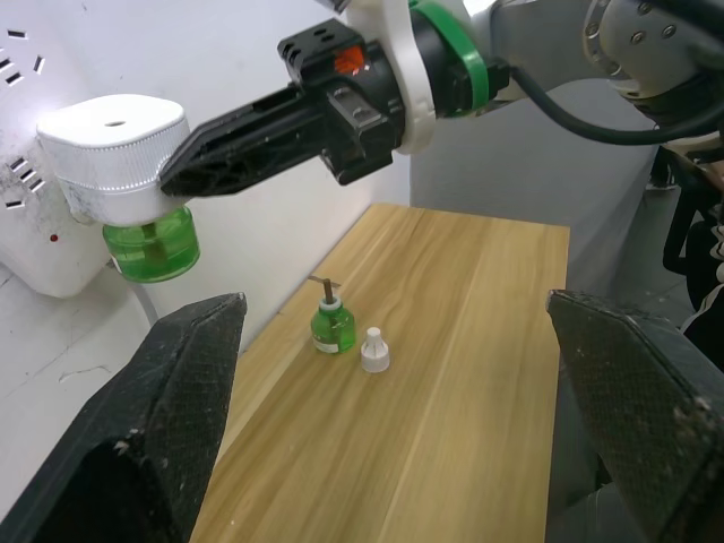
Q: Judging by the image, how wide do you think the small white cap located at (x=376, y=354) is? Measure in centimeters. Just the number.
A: 2.6
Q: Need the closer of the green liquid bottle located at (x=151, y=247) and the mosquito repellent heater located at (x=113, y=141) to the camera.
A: mosquito repellent heater
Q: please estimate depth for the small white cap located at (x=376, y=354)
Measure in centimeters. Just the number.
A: 40.5
